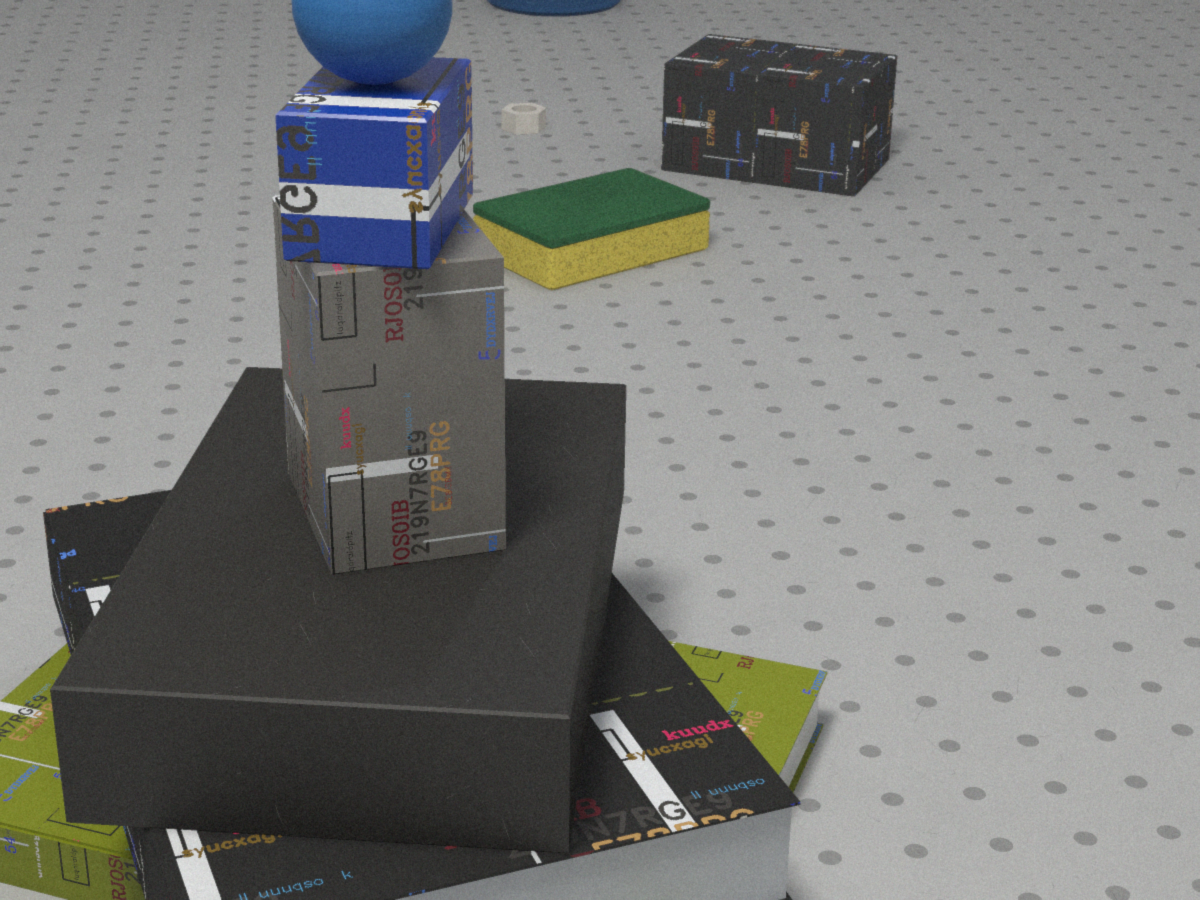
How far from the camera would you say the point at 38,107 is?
52.65 inches

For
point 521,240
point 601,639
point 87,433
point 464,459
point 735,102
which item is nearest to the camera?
point 464,459

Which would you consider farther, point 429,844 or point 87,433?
point 87,433

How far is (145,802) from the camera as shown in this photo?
52.4 centimetres

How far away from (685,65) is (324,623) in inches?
28.55

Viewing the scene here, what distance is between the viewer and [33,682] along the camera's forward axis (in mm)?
656

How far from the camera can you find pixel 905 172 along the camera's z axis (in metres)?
1.24

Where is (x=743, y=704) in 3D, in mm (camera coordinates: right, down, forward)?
(47, 83, 650)

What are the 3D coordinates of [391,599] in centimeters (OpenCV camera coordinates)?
(-5.8, 4.1, 55.3)

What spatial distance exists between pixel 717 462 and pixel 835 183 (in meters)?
0.38

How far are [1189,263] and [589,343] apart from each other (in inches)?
13.88

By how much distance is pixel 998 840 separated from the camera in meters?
0.62

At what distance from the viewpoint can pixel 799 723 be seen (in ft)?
2.10

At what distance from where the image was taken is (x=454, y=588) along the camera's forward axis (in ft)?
1.84

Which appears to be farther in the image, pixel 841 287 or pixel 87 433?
pixel 841 287

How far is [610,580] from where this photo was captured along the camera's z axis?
65.0 centimetres

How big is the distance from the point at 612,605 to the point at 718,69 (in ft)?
2.04
